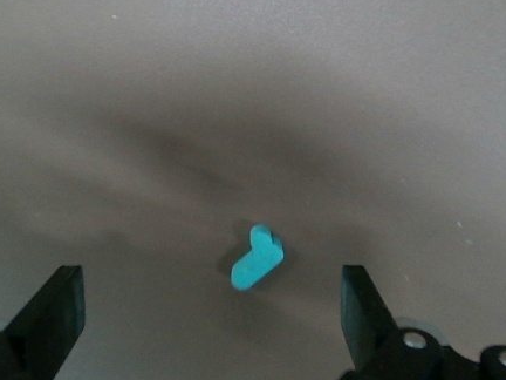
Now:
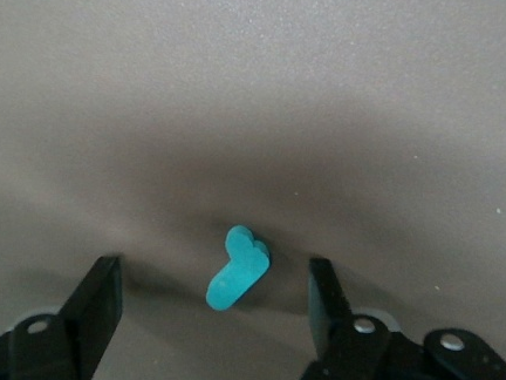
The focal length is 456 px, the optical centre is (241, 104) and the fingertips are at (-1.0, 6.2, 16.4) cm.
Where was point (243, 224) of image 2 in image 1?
[262, 222]
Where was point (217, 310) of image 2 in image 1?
[239, 289]
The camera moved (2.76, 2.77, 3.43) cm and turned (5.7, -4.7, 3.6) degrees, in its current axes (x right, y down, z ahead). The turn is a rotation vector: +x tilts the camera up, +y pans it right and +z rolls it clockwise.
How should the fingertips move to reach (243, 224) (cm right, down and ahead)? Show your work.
Match in image 1: (262, 222)
Lens distortion: small
Corrected for the turn = (262, 222) rotated by (-5.7, 4.7, -3.6) degrees = (310, 270)
Shift in x = 310 - 243 = 67 px
Pixels from centre = 310 - 241 = 69 px
Depth = (focal length · move right - pixels from centre · move ahead) / shift = (456 · 2.76 - 69 · 3.43) / 67 = (1258.56 - 236.67) / 67 = 1021.89 / 67 = 15.3 cm
Right of the camera = (x - centre x) · depth / focal length = (243 - 241) · 15.3 / 456 = 0.1 cm
Down from the camera = (y - centre y) · depth / focal length = (224 - 104) · 15.3 / 456 = 4.0 cm
Offset = (right, down, depth) - fingertips = (0.1, 4.0, 15.3) - (-1.0, 6.2, 16.4) = (1.1, -2.2, -1.1) cm
Between the fingers? no
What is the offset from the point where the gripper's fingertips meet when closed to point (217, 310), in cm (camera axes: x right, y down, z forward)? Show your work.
Match in image 1: (239, 289)
Lens distortion: small
Corrected for the turn = (239, 289) rotated by (-5.7, 4.7, -3.6) degrees = (291, 344)
Shift in x = 291 - 217 = 74 px
Pixels from centre = 291 - 241 = 50 px
Depth = (focal length · move right - pixels from centre · move ahead) / shift = (456 · 2.76 - 50 · 3.43) / 74 = (1258.56 - 171.5) / 74 = 1087.06 / 74 = 14.7 cm
Right of the camera = (x - centre x) · depth / focal length = (217 - 241) · 14.7 / 456 = -0.8 cm
Down from the camera = (y - centre y) · depth / focal length = (310 - 104) · 14.7 / 456 = 6.6 cm
Offset = (right, down, depth) - fingertips = (-0.8, 6.6, 14.7) - (-1.0, 6.2, 16.4) = (0.2, 0.4, -1.7) cm
Between the fingers? yes
